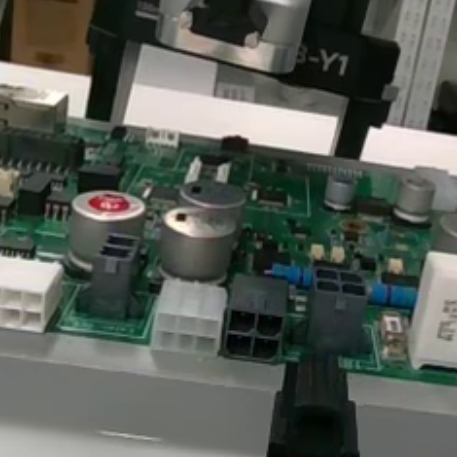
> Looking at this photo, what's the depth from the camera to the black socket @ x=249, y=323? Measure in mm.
164
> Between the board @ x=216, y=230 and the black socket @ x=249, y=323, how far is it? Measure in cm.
3.1
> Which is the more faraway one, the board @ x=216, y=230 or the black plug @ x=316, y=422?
board
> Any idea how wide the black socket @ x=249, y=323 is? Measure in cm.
1.3
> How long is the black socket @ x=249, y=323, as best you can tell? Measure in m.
0.019
